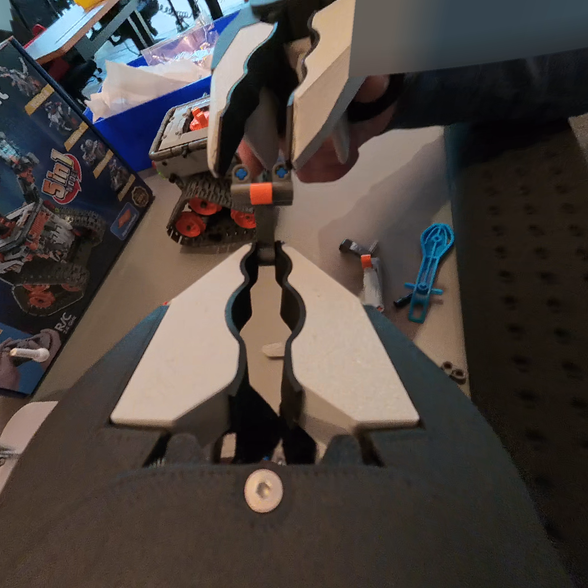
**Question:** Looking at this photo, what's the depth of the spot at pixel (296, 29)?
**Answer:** That's 16.4 centimeters.

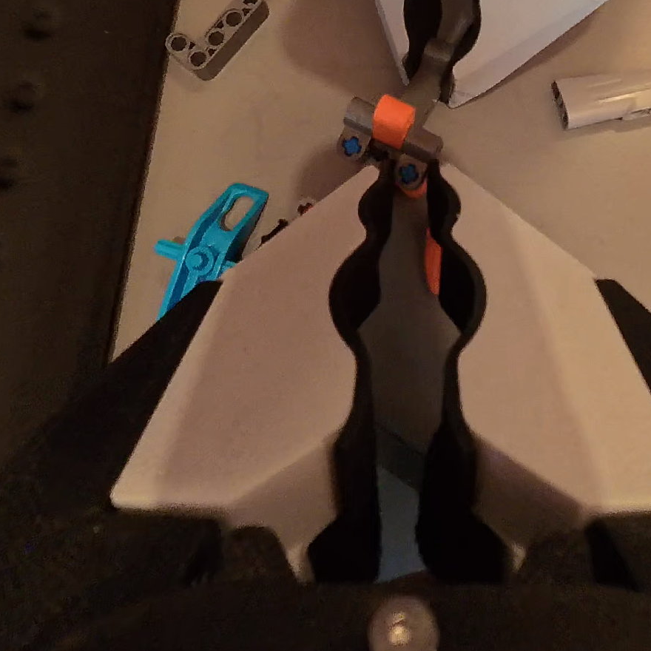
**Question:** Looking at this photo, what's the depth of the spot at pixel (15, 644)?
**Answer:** That's 6.2 centimeters.

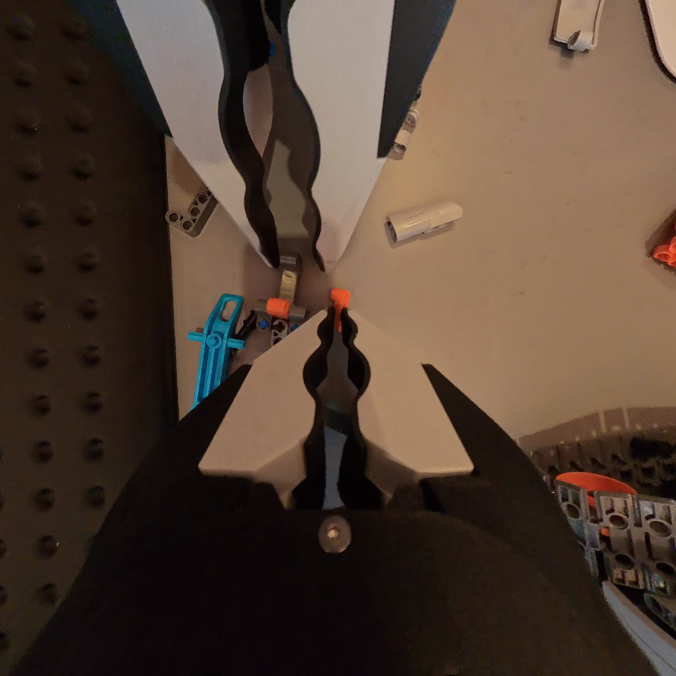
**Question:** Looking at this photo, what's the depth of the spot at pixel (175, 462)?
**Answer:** That's 6.5 centimeters.

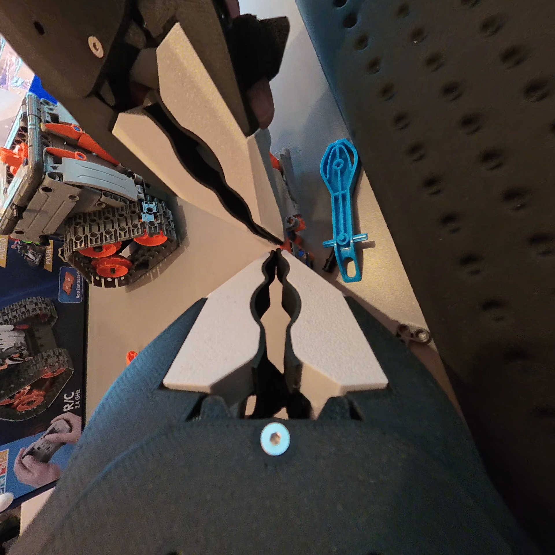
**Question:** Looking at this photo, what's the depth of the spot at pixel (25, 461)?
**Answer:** That's 26.5 centimeters.

